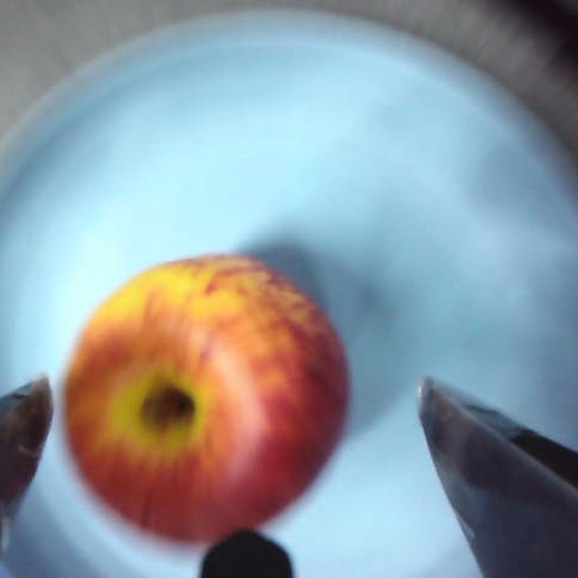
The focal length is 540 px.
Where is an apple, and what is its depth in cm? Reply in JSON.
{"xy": [206, 390], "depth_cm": 10.7}
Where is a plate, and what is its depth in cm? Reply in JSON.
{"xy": [320, 145], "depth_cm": 16.6}
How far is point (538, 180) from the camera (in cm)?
14.2
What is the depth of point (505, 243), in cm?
15.1
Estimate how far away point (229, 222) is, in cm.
17.6
